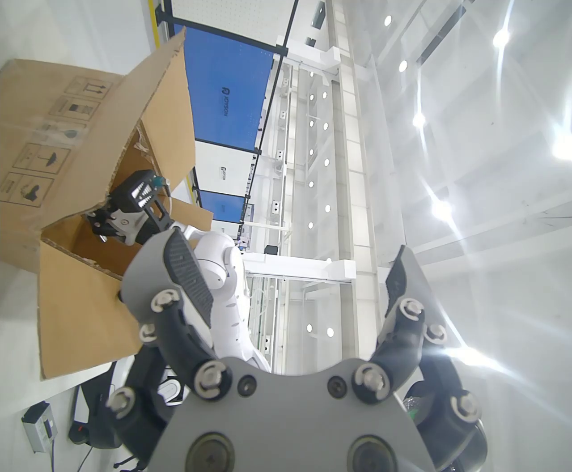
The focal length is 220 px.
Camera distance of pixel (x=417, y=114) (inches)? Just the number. 176.5
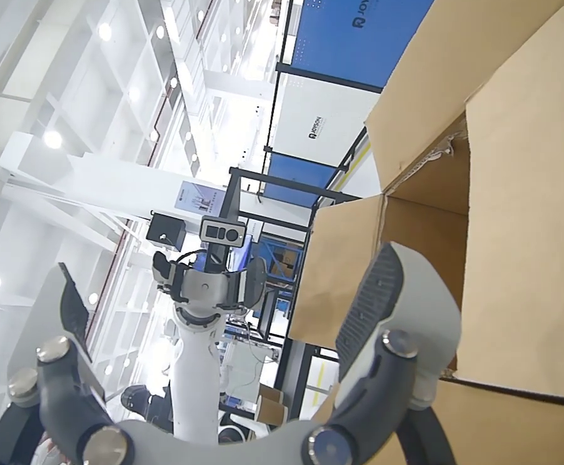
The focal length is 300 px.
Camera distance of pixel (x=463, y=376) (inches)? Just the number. 8.0
